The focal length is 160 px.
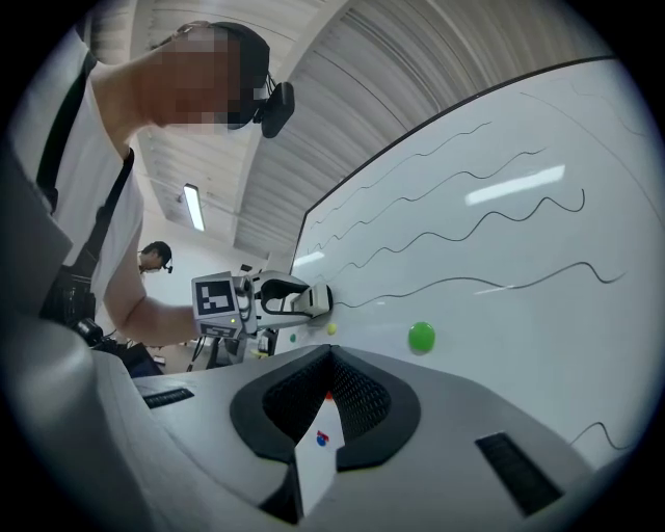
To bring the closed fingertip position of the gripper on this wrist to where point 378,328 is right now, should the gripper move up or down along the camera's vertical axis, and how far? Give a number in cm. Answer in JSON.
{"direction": "down", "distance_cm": 3.3}

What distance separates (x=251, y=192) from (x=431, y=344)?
2.545 m

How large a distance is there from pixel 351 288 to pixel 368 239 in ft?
0.304

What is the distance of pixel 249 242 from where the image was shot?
3431mm

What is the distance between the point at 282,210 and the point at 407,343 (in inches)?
101.04

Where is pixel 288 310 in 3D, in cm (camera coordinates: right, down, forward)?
(-12.6, 13.2, 42.6)

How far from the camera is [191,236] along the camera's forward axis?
272.3cm

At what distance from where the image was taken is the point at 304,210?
7.648ft

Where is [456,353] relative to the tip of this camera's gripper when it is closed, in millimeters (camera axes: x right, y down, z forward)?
(126, 34, 9)

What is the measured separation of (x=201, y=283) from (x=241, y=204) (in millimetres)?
2397

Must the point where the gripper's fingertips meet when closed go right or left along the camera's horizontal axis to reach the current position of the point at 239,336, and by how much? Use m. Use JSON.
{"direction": "left", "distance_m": 0.142}

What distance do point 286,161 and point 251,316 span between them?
1.895 meters

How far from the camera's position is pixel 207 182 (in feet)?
5.894

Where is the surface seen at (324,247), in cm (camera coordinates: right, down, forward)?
(-2.0, -3.9, 39.1)

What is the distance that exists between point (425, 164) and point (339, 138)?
1505mm

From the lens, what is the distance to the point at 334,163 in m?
1.578

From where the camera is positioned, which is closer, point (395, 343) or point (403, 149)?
point (395, 343)

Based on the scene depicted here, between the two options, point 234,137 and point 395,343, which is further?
point 234,137

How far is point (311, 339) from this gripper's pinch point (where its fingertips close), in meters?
0.209

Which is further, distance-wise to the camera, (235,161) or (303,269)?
(235,161)

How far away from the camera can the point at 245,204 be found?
2.256m

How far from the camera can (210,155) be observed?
1427 mm

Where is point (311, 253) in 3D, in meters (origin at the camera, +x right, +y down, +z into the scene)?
(-0.061, -0.030, 0.438)

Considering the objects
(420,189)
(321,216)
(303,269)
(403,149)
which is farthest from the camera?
(321,216)

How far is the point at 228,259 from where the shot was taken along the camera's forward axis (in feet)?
10.386

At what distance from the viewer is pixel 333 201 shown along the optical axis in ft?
1.540

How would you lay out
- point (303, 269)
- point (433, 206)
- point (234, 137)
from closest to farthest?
point (433, 206) → point (303, 269) → point (234, 137)
